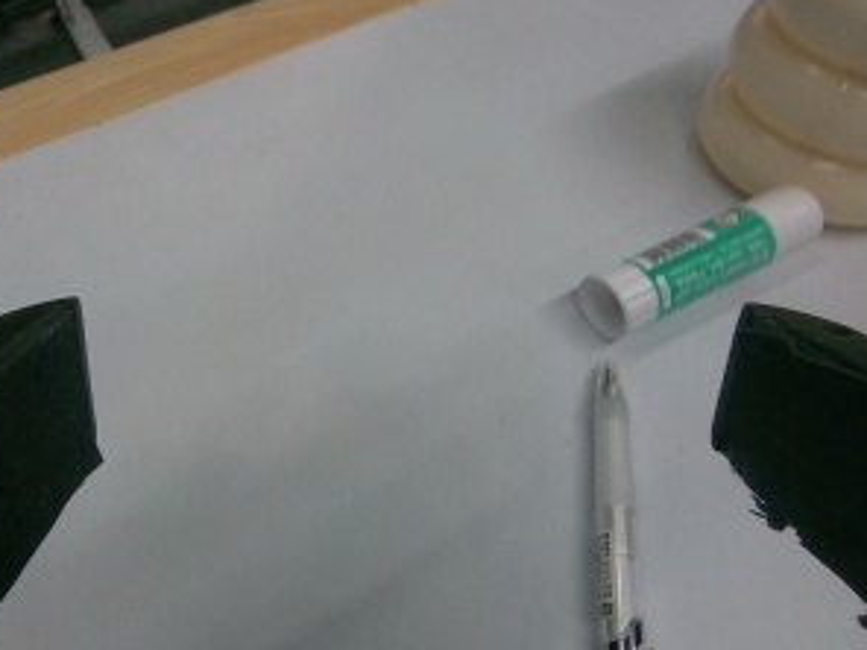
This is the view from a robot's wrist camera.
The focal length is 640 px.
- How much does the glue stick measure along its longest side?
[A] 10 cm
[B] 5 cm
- [A] 10 cm
